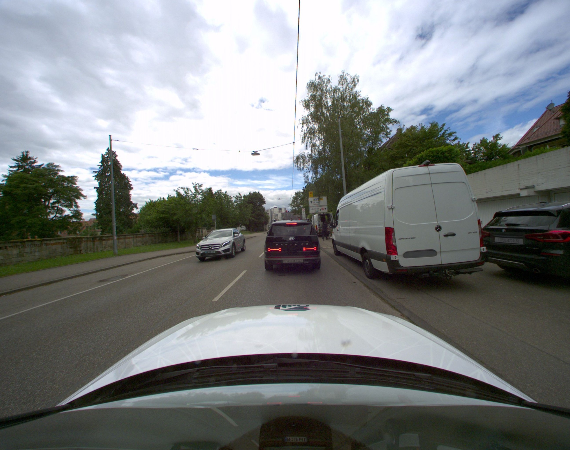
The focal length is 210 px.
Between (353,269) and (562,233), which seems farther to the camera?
(353,269)

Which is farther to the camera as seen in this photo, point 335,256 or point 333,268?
point 335,256

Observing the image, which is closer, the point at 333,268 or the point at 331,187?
the point at 333,268

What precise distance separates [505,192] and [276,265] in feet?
33.6

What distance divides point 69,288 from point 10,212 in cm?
4884

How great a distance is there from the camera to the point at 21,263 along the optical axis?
470 inches

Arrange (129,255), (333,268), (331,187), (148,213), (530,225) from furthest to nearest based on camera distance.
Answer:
(148,213)
(331,187)
(129,255)
(333,268)
(530,225)

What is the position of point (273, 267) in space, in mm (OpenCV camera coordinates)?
(-526, 1438, 7133)

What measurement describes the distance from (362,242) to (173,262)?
9524mm

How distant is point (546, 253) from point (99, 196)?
6003cm

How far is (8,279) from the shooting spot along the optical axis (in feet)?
26.6

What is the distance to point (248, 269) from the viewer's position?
749 centimetres

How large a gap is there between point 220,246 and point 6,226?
51270 millimetres

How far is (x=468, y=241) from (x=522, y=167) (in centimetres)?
739

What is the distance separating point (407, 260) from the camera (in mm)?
4331

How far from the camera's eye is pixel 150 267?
32.8ft

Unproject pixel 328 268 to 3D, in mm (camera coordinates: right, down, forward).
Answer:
(1341, 1507, 7204)

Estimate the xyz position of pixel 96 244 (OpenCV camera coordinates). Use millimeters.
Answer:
(-15254, 1601, 16909)

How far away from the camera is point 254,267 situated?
777 cm

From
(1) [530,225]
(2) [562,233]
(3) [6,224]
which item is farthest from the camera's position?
(3) [6,224]

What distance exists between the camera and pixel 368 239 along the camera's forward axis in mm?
5411

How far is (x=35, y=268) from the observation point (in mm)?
10088

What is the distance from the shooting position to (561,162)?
23.7ft
